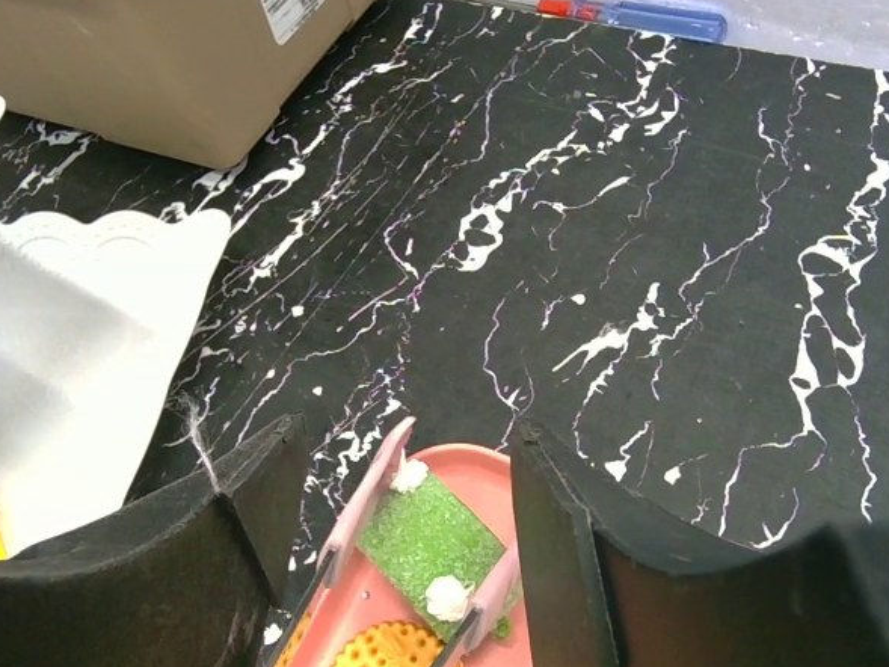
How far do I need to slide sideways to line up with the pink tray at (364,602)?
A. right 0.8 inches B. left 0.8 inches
B.
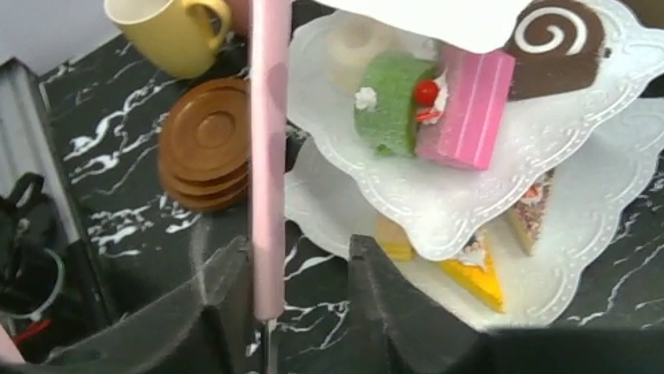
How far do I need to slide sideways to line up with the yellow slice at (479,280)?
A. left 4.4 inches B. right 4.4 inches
B.
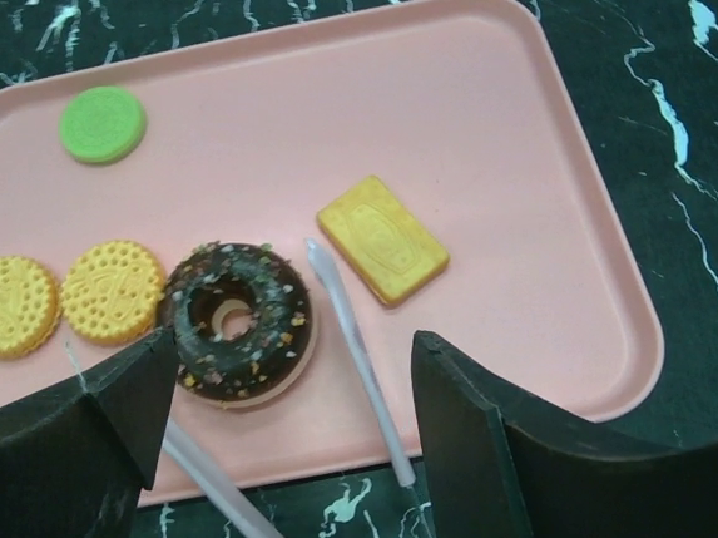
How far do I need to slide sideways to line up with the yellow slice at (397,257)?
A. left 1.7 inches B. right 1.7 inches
B.
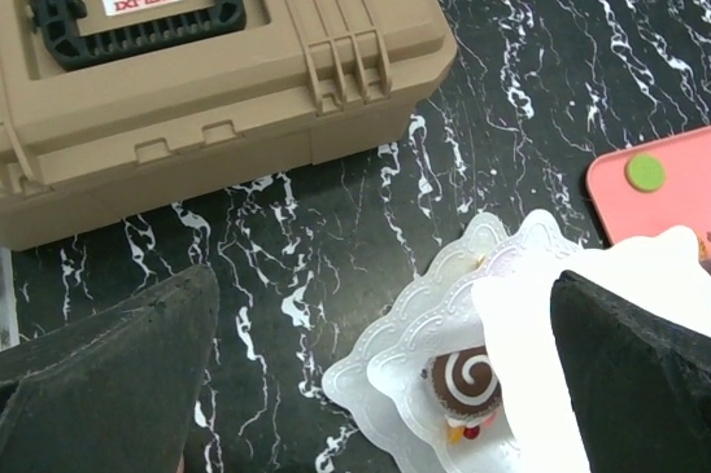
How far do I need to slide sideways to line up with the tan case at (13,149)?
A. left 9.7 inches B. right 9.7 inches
A.
